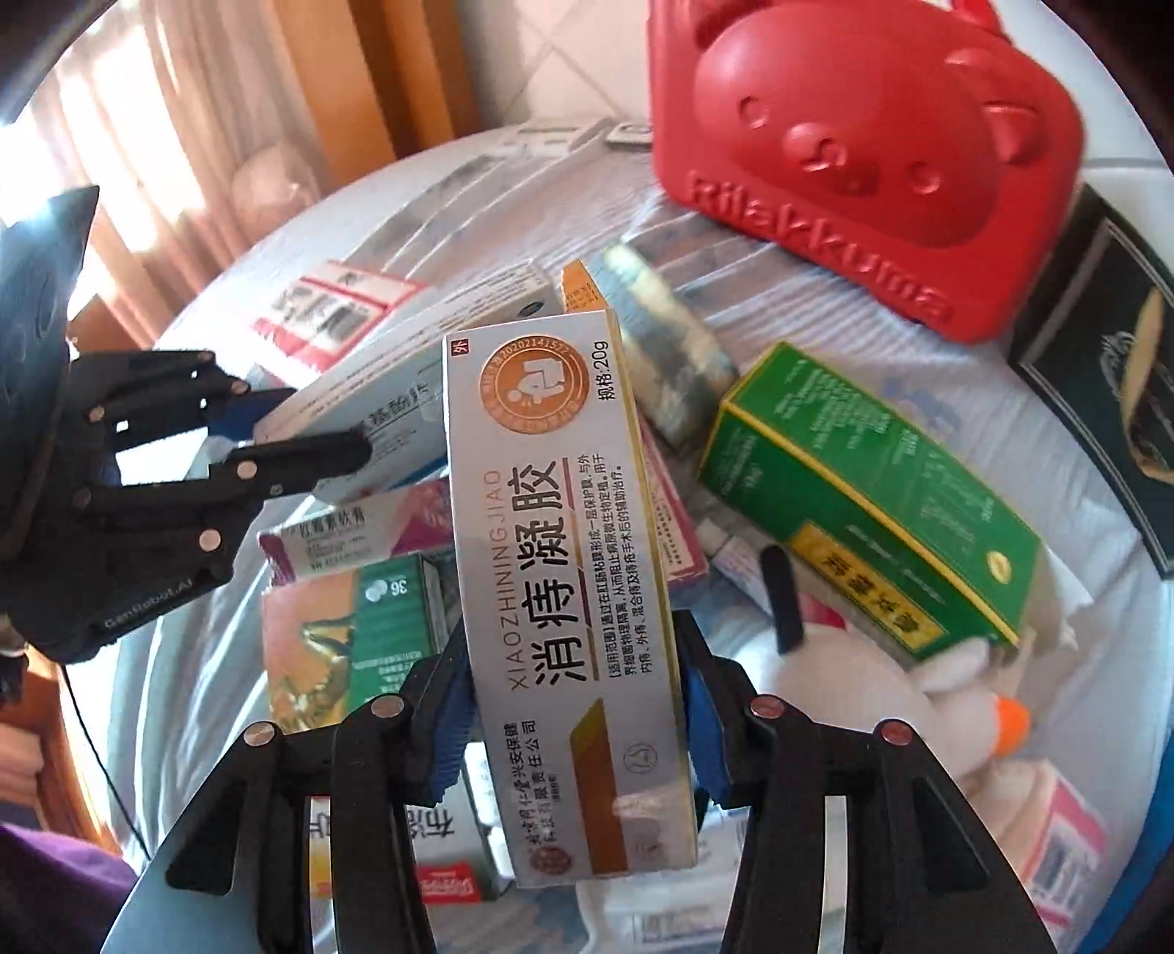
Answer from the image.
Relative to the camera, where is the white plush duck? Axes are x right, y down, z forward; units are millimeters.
(118, 74, 120)
